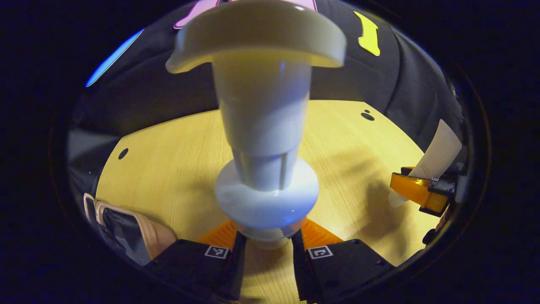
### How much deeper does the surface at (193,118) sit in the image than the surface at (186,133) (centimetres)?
4.7

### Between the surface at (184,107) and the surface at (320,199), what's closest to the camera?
surface at (320,199)

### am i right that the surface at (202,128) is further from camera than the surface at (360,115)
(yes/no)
No

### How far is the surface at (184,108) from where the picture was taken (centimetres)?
33.8

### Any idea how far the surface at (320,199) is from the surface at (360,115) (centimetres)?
37.3

